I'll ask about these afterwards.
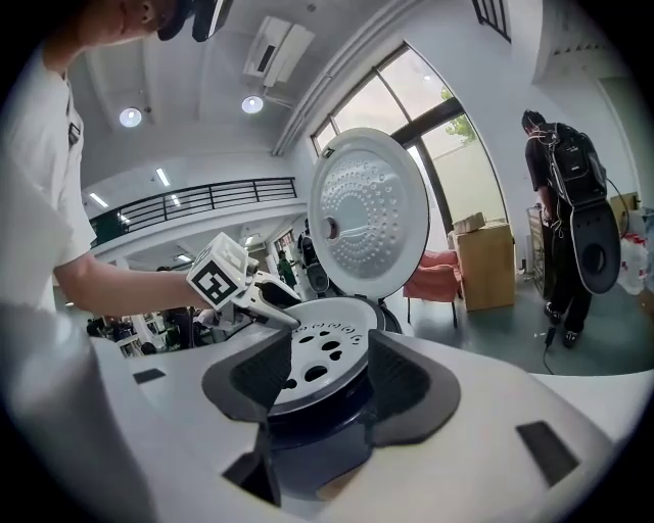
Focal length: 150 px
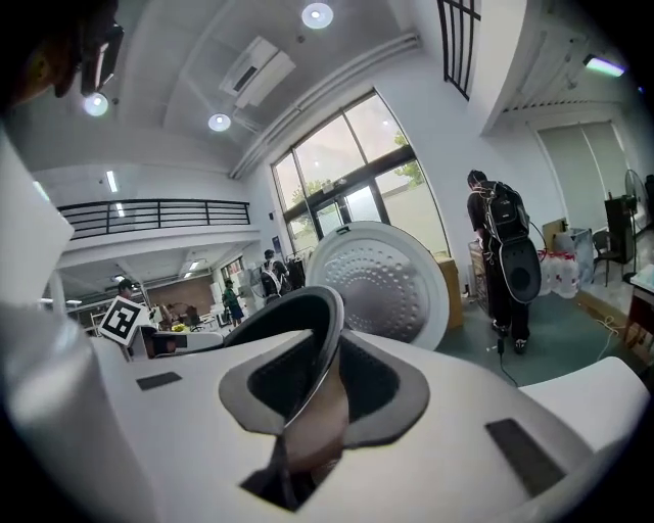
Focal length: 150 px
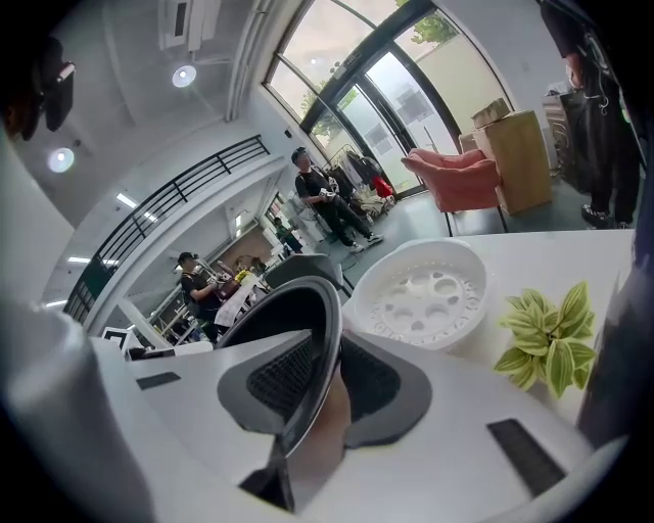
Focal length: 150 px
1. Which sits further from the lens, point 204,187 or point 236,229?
Point 236,229.
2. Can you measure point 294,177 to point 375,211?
About 2.64 m.
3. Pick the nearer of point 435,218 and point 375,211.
Point 435,218.
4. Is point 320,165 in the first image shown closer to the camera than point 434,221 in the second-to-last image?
Yes.
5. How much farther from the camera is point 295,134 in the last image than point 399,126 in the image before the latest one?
0.72 m.
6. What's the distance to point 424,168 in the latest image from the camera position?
About 0.98 m.
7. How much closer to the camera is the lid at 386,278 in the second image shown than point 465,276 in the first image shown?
0.95 m.
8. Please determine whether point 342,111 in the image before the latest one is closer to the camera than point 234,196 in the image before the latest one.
Yes.
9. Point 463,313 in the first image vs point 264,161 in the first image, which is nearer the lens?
Point 463,313 in the first image.
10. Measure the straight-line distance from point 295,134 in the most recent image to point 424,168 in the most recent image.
About 3.28 m.
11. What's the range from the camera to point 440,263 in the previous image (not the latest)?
About 1.39 m.
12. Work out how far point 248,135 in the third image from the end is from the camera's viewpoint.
About 4.10 m.
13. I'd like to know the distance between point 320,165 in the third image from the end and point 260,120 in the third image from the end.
About 6.08 m.
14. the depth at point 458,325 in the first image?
About 1.11 m.
